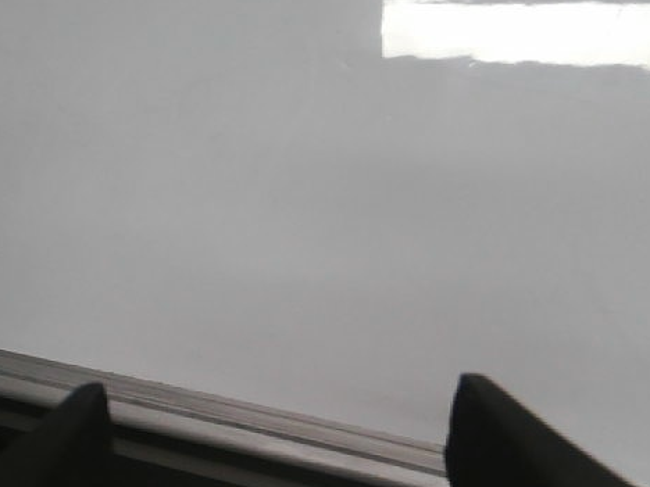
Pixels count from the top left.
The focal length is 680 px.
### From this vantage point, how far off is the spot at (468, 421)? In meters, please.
0.106 meters

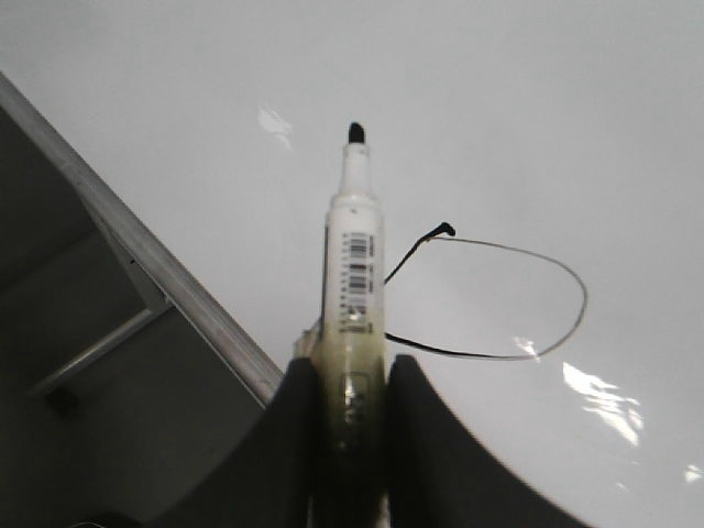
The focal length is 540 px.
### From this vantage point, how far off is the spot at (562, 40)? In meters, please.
0.233 meters

